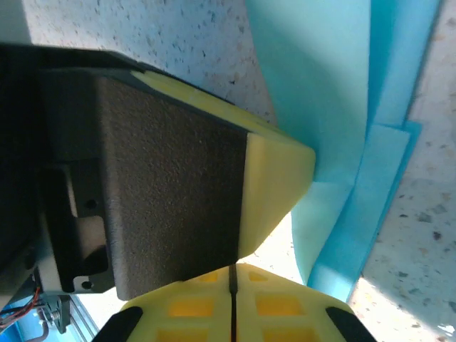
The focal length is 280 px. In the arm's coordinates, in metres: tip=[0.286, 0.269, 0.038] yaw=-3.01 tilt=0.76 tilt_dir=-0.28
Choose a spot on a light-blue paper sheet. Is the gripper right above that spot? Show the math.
Light-blue paper sheet: pixel (339, 60)
Where the gripper would land: (281, 246)
Offset right in the image ≈ 0.021 m
Offset up in the image ≈ 0.070 m
Image right, in the arm's axes = (cos(yaw), sin(yaw)) = (cos(-3.01), sin(-3.01)) = (-0.991, -0.131)
Image up, in the arm's axes = (-sin(yaw), cos(yaw)) = (0.131, -0.991)
Move = offset right × image right + offset up × image up = 0.021 × (-0.991, -0.131) + 0.070 × (0.131, -0.991) = (-0.012, -0.072) m
Target = tip + move = (0.286, 0.269) + (-0.012, -0.072) = (0.274, 0.197) m
Length of the move = √((-0.012)² + (-0.072)²) = 0.073 m
Lined up (within 0.02 m)? 0.073 ≥ 0.02, so no
